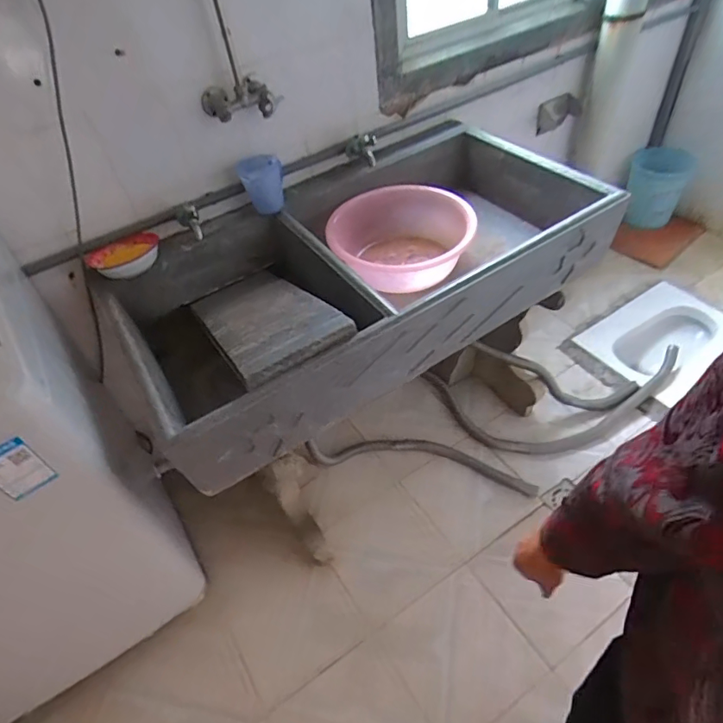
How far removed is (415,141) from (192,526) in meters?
1.26

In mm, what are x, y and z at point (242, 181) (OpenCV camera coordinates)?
(-285, -430, 1192)

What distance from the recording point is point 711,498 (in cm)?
25.0

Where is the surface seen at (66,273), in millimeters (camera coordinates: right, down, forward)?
(-665, -199, 1122)

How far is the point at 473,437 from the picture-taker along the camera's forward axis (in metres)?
1.62

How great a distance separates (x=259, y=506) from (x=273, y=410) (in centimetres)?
72.7

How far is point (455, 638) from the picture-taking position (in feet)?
4.15

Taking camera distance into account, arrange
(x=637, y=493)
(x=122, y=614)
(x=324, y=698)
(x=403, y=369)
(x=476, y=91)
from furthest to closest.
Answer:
(x=476, y=91) → (x=122, y=614) → (x=324, y=698) → (x=403, y=369) → (x=637, y=493)

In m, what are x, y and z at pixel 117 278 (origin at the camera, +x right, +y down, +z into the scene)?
(-0.543, -0.185, 1.112)

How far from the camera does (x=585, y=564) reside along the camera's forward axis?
0.60m

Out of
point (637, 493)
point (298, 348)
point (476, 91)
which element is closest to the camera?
point (637, 493)

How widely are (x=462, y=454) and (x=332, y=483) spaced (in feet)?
1.36

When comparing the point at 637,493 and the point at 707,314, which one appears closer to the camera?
the point at 637,493

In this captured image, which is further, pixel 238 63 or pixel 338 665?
pixel 338 665

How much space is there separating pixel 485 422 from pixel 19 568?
1403 mm

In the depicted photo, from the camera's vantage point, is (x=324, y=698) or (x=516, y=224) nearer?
(x=324, y=698)

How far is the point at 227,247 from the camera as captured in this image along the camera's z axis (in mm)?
1216

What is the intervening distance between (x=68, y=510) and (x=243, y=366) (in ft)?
2.81

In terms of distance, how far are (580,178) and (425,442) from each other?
0.87 m

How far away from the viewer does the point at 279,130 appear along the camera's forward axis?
47.01 inches

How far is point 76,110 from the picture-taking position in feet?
3.17

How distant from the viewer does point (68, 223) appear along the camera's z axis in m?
1.06

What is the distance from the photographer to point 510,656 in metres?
1.22
